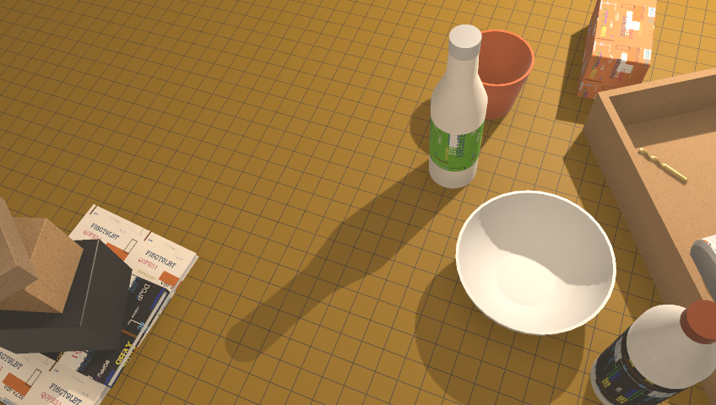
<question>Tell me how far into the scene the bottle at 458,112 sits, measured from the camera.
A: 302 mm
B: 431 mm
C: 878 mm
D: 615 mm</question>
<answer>D</answer>
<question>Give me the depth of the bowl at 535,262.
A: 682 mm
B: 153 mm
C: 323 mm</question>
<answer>A</answer>
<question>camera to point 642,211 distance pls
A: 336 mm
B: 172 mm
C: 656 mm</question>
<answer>C</answer>
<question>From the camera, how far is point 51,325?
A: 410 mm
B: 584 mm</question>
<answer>B</answer>
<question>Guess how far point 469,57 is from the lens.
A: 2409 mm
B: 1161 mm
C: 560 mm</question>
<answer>C</answer>
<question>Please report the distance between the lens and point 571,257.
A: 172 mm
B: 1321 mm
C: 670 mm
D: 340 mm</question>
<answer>C</answer>
